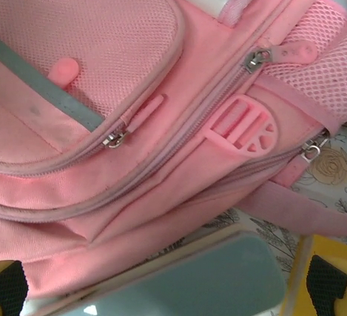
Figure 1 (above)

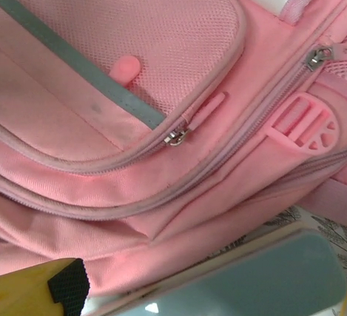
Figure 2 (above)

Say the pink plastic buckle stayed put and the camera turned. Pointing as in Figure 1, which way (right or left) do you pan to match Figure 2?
left

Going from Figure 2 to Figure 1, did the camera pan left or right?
right

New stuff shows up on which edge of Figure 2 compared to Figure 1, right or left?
left

